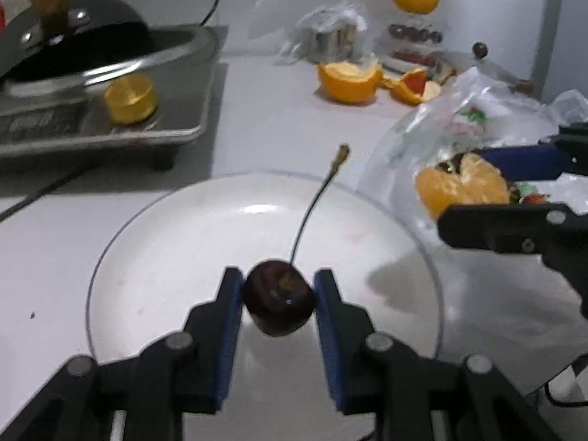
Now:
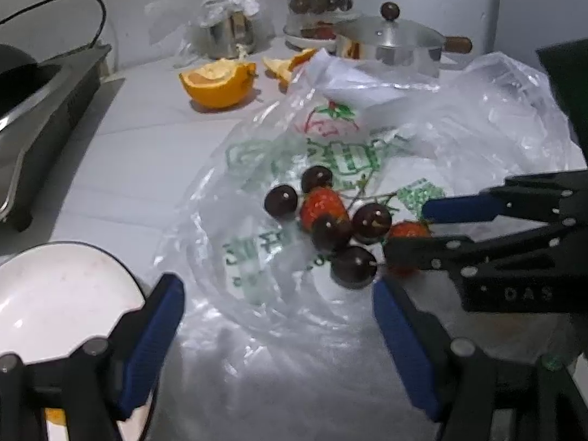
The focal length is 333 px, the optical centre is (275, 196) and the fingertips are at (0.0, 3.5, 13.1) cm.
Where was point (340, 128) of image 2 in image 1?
[470, 131]
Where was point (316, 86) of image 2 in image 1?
[471, 93]
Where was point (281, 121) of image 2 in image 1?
[439, 117]
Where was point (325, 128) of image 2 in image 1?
[461, 129]
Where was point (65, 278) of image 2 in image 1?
[263, 210]
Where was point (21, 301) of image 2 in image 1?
[200, 232]
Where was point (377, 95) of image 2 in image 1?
[499, 109]
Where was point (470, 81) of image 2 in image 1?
[555, 110]
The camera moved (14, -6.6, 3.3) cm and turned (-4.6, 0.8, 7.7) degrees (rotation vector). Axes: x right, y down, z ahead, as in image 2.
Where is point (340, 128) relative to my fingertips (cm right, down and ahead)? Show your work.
In image 1: (470, 131)
Lens distortion: too large to triangulate
Depth by eye: about 28.1 cm
Right of the camera = (x - centre x) * depth / focal length = (340 - 275) * 28.1 / 333 = 5.5 cm
Down from the camera = (y - centre y) * depth / focal length = (128 - 196) * 28.1 / 333 = -5.7 cm
From the fingertips = (right, down, depth) - fingertips = (5.5, -5.7, 28.1) - (0.0, 3.5, 13.1) = (5.5, -9.2, 15.0) cm
Between the fingers? no
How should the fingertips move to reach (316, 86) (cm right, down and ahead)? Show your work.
In image 1: (471, 93)
Lens distortion: too large to triangulate
Depth by eye: about 24.7 cm
Right of the camera: about 3.2 cm
Down from the camera: about -8.5 cm
From the fingertips = (right, down, depth) - fingertips = (3.2, -8.5, 24.7) - (0.0, 3.5, 13.1) = (3.2, -12.0, 11.6) cm
Between the fingers? no
